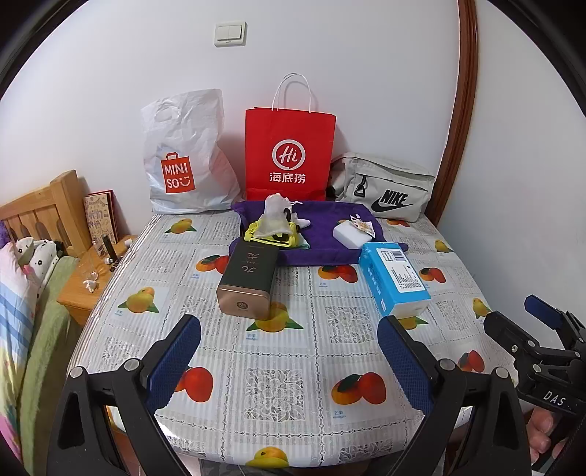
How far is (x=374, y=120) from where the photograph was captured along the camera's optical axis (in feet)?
1.939

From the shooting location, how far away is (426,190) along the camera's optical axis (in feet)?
1.999

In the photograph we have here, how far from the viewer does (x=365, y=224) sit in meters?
0.518

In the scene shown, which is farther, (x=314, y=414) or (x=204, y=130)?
(x=204, y=130)

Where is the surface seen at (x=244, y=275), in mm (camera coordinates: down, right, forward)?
(32, -68, 338)

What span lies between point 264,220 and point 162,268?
0.237 meters

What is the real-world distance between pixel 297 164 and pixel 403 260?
0.355m

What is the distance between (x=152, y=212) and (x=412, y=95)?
1.018 m

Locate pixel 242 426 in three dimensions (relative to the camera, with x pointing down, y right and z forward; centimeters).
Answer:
(21.6, -5.9, 21.7)

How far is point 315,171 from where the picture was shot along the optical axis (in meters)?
0.572

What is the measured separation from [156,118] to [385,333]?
572mm

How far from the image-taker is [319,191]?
24.01 inches

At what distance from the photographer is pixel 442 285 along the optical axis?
44.0 cm

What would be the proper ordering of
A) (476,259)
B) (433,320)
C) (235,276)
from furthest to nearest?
(476,259) → (433,320) → (235,276)

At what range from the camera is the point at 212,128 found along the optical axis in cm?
43.2

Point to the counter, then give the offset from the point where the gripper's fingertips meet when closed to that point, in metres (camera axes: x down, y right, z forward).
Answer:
(293, 352), offset (0.109, 0.006, 0.180)

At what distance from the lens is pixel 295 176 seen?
1.899 feet

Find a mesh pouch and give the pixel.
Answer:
[273,218]

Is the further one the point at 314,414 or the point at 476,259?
the point at 476,259
